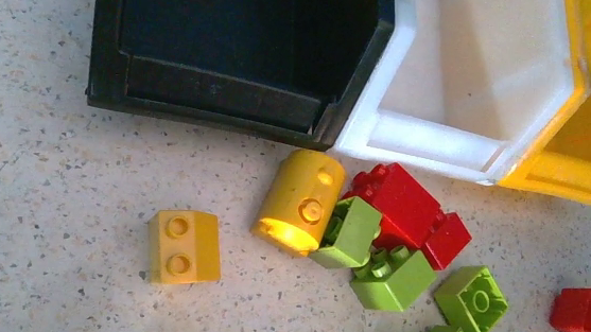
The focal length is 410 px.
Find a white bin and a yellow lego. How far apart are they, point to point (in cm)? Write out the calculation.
White bin: pixel (421, 137), depth ~ 22.4 cm
Yellow lego: pixel (185, 246), depth ~ 17.8 cm
Gap across the image ~ 13.4 cm
Depth gap = 22.4 - 17.8 = 4.6 cm
Straight-line distance = sqrt(gap across the image**2 + depth gap**2) = sqrt(13.4**2 + 4.6**2) = 14.2 cm
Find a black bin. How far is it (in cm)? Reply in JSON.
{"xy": [231, 80], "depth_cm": 18.3}
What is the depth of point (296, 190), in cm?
20.6
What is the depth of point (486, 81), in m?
0.262
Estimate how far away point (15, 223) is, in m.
0.180
